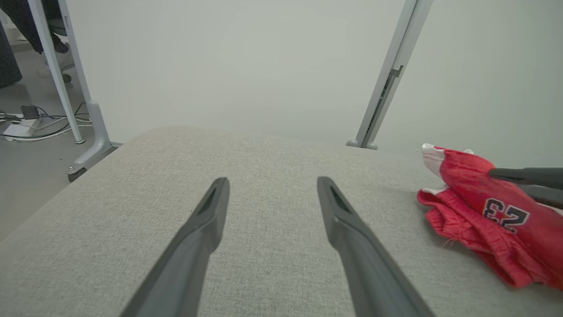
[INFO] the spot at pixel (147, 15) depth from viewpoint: 61 cm.
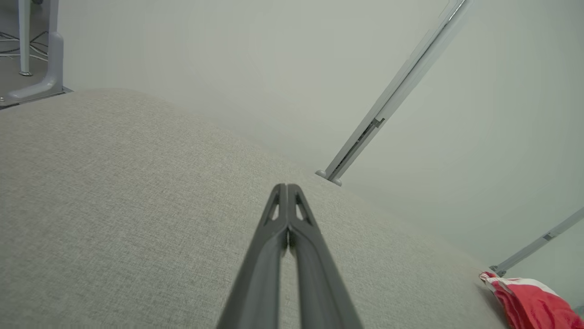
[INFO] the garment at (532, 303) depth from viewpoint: 38 cm.
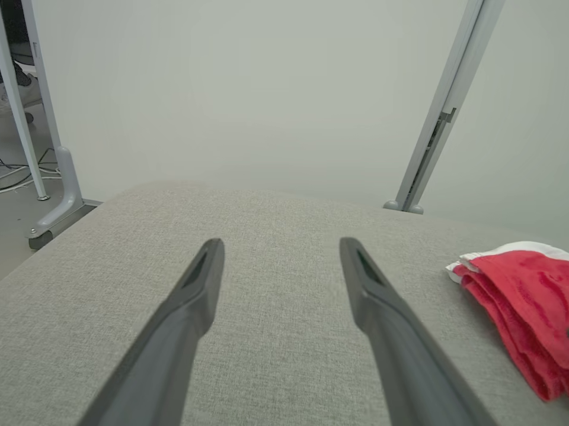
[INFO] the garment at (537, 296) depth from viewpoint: 23 cm.
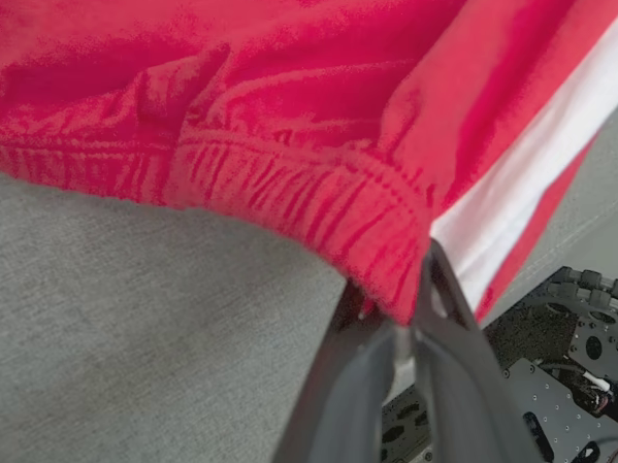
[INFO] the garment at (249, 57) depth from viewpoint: 18 cm.
